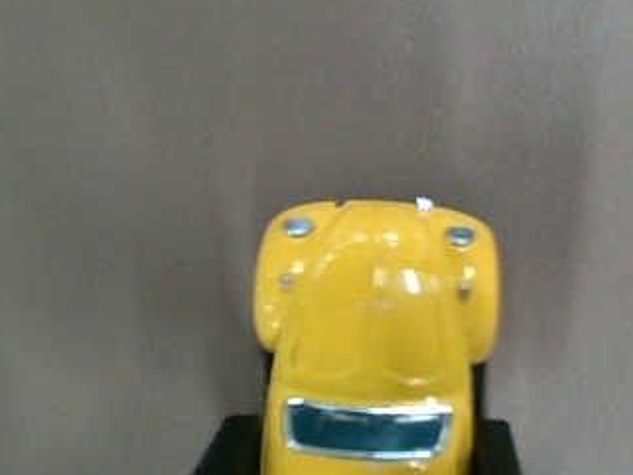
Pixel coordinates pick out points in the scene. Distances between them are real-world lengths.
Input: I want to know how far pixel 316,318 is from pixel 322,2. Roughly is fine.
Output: about 6 cm
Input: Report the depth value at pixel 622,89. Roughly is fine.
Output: about 15 cm
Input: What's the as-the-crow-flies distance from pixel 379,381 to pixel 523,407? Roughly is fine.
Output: about 4 cm
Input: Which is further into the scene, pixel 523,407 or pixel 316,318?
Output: pixel 523,407
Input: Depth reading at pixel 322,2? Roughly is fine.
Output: about 15 cm
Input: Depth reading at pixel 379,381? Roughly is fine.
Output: about 14 cm
